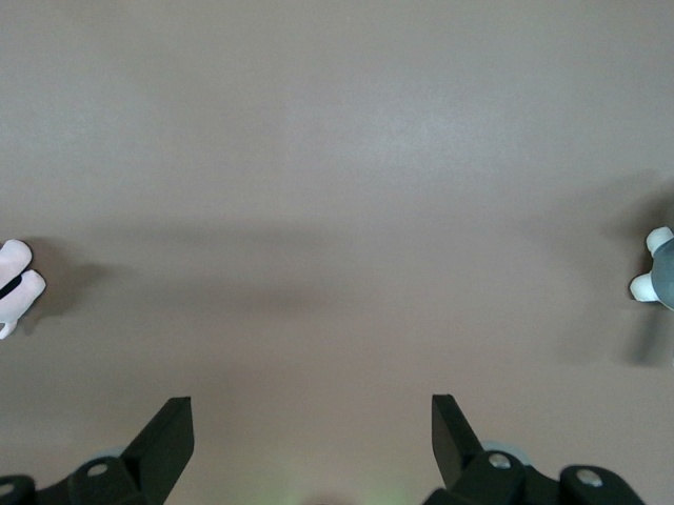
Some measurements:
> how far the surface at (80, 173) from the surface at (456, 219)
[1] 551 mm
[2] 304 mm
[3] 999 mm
[1] 551 mm
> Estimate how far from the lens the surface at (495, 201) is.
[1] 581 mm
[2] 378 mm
[1] 581 mm
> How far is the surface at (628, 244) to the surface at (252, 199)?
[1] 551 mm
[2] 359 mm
[1] 551 mm
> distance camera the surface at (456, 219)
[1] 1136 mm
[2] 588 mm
[2] 588 mm
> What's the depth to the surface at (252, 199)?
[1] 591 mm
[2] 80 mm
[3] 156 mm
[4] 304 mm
[1] 591 mm
